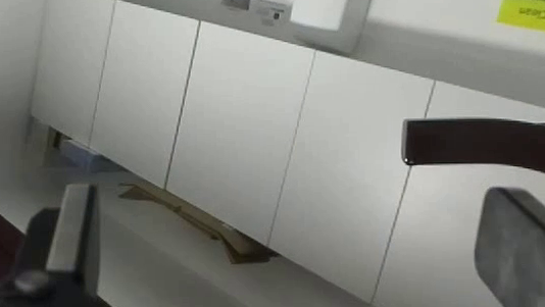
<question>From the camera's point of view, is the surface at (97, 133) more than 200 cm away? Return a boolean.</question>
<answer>true</answer>
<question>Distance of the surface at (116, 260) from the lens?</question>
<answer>Maybe 2.854 m.</answer>
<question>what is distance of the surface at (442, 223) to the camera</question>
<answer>Around 2.179 m.</answer>
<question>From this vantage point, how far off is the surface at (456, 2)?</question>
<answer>Looks like 2.437 m.</answer>
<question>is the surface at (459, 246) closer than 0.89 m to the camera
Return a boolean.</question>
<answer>false</answer>
